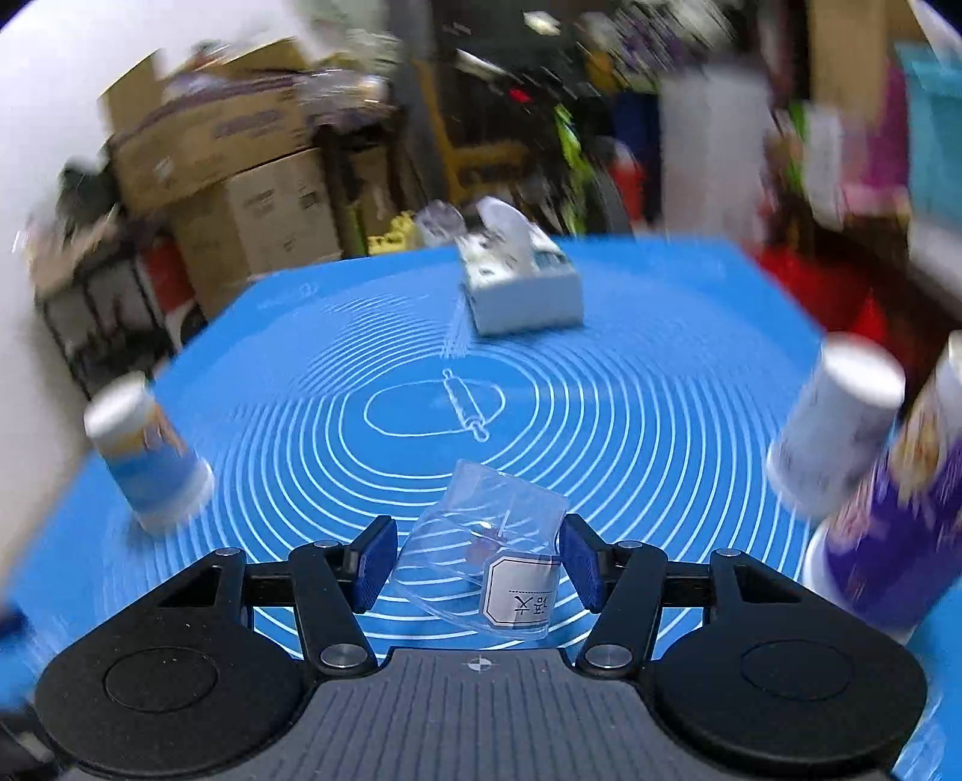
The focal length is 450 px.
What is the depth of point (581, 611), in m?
0.175
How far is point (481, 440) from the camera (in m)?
0.266
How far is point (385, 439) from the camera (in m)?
0.279
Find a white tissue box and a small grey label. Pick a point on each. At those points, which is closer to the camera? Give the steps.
White tissue box: pixel (512, 297), depth ≈ 33.8 cm
Small grey label: pixel (519, 587), depth ≈ 13.4 cm
Depths: 13.4 < 33.8
Closer to the camera: small grey label
